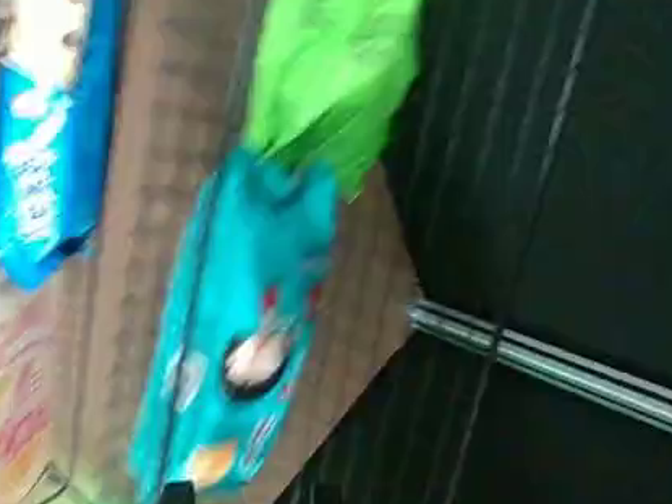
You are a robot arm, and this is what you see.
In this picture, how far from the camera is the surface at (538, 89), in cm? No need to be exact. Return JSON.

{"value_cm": 66}

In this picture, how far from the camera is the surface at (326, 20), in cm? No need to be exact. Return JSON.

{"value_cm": 21}

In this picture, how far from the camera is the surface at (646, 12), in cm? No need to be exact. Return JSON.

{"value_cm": 54}

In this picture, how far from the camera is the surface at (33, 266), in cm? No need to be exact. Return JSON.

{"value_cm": 33}

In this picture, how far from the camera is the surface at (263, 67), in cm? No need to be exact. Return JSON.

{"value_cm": 22}

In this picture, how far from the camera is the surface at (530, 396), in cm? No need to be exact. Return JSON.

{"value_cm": 89}

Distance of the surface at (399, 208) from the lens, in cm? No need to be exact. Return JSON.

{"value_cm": 92}

